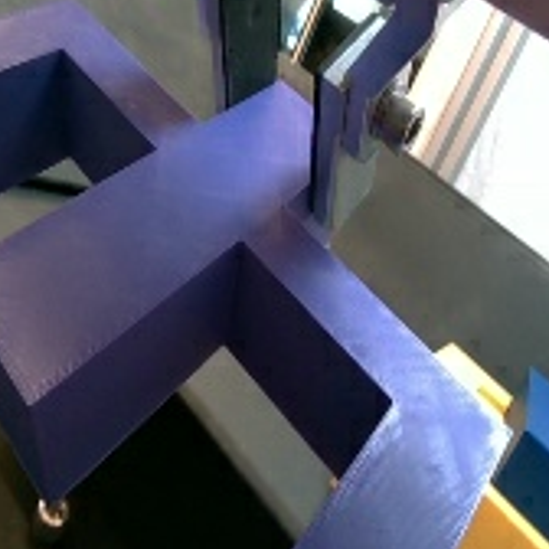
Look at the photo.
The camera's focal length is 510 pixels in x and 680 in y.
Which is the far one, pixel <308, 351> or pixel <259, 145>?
Pixel <259, 145>.
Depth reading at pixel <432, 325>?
About 534 mm.
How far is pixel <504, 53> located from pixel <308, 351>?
About 559 mm.
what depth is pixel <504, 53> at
About 573 mm.
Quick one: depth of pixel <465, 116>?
About 591 mm.
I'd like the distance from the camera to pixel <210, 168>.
About 129 mm.
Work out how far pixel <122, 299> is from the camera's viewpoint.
About 103 mm.
